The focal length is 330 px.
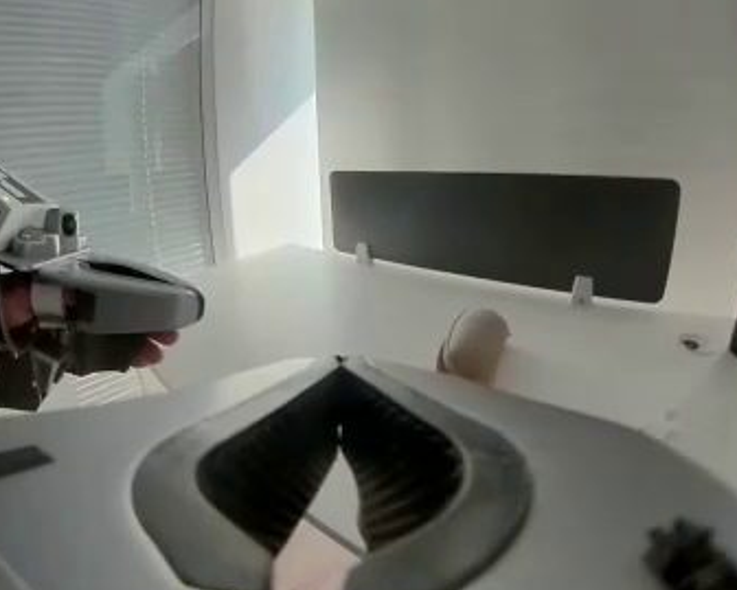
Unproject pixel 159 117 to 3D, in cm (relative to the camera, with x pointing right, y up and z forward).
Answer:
(-53.3, 41.7, 65.2)

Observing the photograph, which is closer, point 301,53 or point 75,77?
point 75,77

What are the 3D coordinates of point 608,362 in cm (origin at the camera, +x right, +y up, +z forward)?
(37.3, -12.6, 48.2)

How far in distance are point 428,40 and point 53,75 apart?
36.99 inches

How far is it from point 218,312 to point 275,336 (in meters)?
0.17

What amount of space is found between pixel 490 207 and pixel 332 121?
24.41 inches

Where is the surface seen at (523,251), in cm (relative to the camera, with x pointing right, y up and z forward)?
(32.4, 8.0, 66.6)

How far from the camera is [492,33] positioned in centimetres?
61.8

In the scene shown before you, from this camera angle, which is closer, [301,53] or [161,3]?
[161,3]

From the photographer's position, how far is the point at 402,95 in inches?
31.91

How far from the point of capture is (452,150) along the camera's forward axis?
0.81 meters

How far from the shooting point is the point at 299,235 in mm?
1158

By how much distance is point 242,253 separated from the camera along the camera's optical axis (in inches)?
39.17

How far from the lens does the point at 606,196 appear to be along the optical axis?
52.6cm

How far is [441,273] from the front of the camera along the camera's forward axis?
2.713ft

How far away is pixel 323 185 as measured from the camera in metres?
1.10

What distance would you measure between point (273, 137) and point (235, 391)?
1023mm

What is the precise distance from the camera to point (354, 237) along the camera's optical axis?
2.989 feet

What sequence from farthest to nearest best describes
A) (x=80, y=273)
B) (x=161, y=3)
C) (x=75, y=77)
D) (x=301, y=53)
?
(x=301, y=53)
(x=161, y=3)
(x=75, y=77)
(x=80, y=273)

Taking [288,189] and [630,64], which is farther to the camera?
[288,189]

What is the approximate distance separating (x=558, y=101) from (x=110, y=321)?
87.9 centimetres

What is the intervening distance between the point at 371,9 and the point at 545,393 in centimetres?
102.6

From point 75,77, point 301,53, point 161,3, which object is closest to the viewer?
point 75,77
